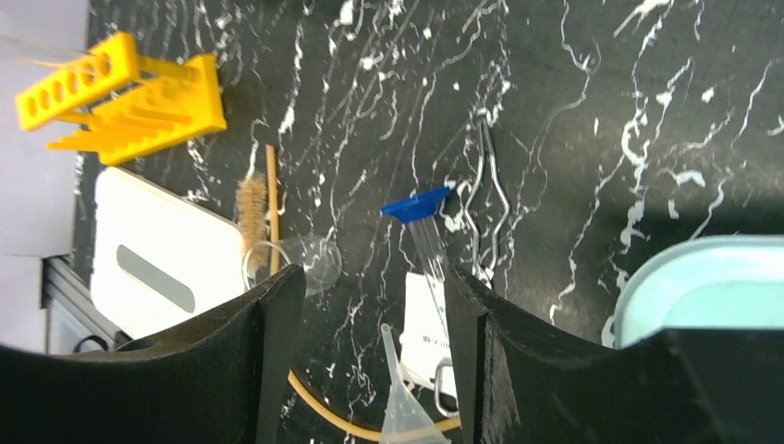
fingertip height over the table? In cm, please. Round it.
17
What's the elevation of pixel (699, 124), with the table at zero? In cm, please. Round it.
0
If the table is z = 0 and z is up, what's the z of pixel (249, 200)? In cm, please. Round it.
2
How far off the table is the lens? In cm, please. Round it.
30
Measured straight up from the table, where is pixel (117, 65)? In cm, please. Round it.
9
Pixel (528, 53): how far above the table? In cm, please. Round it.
0
